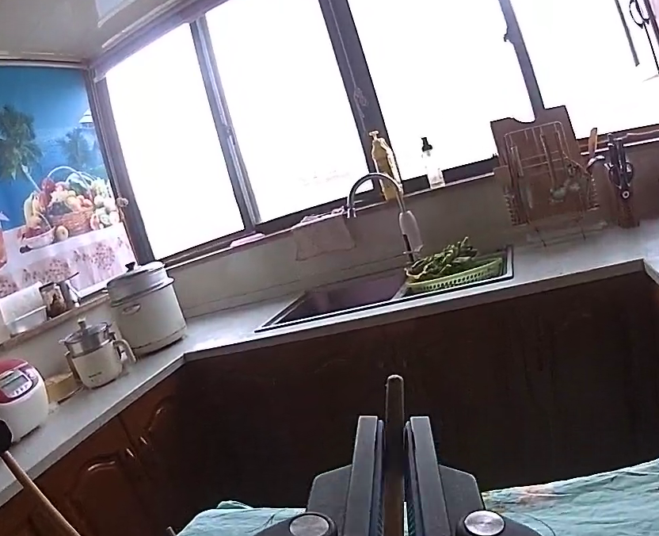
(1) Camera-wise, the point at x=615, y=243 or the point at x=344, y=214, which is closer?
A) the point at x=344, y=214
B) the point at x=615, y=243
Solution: B
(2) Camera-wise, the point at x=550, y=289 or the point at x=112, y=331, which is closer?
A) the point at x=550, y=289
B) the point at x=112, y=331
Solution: A
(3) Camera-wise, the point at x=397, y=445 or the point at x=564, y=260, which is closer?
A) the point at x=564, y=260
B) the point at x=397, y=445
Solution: B
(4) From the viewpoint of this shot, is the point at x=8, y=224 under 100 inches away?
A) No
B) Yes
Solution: B
